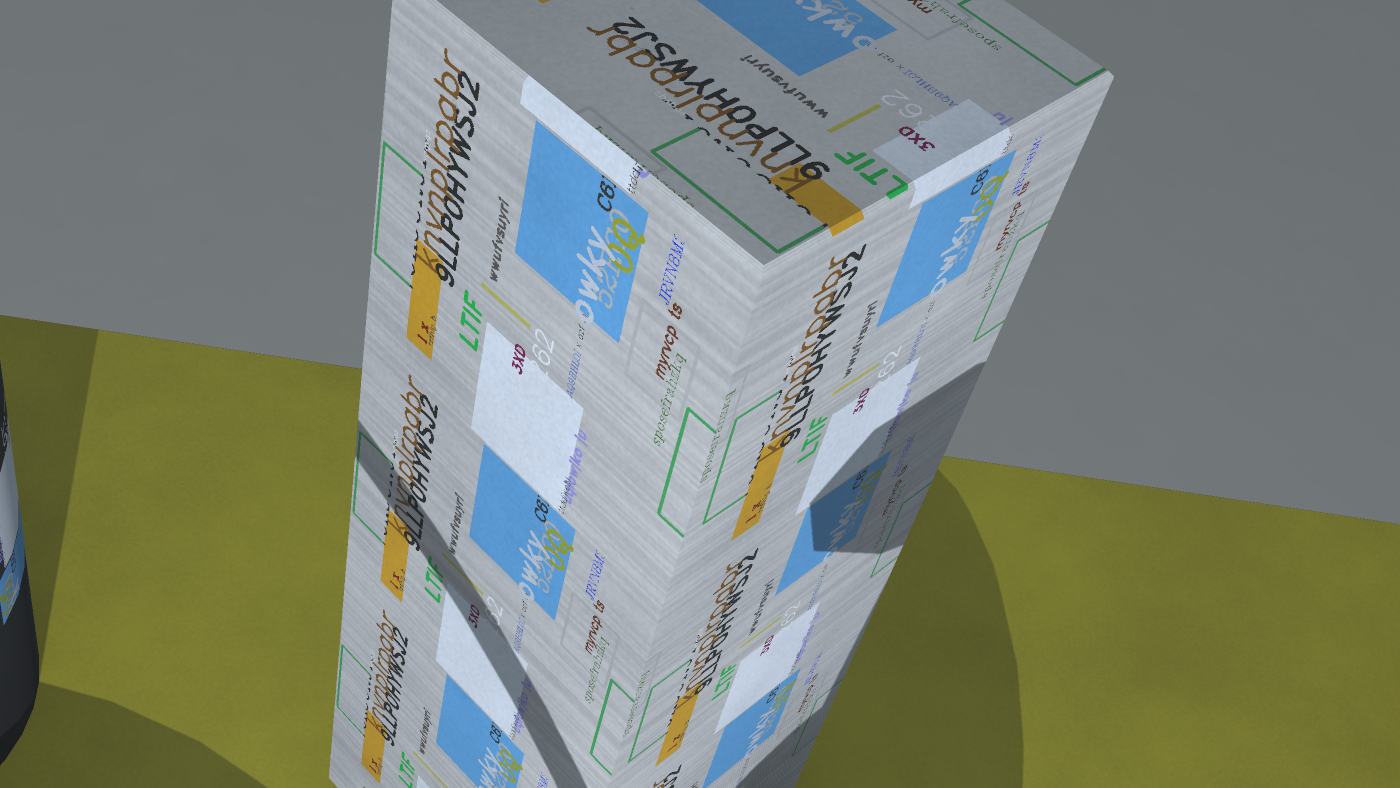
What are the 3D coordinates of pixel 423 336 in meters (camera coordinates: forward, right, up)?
(0.261, -0.041, 0.009)

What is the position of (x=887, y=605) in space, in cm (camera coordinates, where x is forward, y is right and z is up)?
(43.1, 4.6, -5.2)

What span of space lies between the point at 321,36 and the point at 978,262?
1.497 meters

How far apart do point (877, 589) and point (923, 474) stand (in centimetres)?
3.5

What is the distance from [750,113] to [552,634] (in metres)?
0.095

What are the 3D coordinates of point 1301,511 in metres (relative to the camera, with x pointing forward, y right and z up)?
(0.483, 0.167, -0.033)

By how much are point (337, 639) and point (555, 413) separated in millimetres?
170

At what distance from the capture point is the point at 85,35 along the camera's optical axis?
1590mm

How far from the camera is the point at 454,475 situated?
272 mm

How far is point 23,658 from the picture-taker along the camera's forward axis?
1.153ft

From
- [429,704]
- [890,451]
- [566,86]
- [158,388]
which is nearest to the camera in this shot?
[566,86]

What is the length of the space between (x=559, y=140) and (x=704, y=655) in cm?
9.5

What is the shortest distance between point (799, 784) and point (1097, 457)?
3.696 ft

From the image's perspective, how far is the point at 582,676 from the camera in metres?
0.271

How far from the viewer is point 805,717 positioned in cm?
34.8

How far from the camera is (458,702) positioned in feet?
1.007

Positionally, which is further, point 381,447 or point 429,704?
point 429,704

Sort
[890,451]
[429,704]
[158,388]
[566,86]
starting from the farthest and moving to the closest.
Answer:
[158,388] > [429,704] > [890,451] > [566,86]

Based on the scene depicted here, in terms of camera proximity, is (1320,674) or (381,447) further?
(1320,674)

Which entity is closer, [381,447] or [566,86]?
[566,86]

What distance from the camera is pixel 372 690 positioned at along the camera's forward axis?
1.088 feet

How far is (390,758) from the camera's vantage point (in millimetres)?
340

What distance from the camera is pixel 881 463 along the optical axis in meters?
0.278
